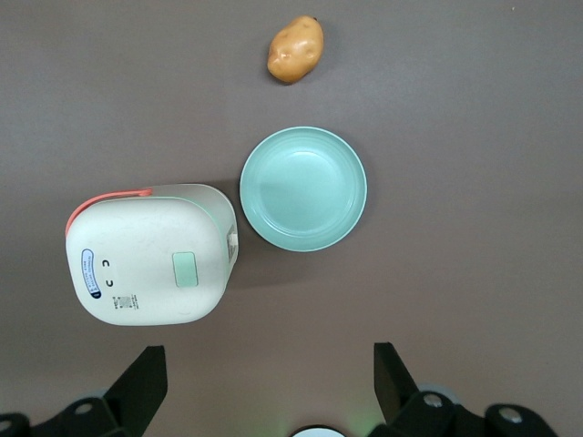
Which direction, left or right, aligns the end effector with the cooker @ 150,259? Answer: Left.
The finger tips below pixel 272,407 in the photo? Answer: No.
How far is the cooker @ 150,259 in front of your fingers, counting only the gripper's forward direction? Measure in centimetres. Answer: 25.4 centimetres.
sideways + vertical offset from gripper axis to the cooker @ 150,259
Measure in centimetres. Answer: Left: 16.2 centimetres, then down: 2.7 centimetres.
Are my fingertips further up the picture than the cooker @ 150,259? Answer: No.
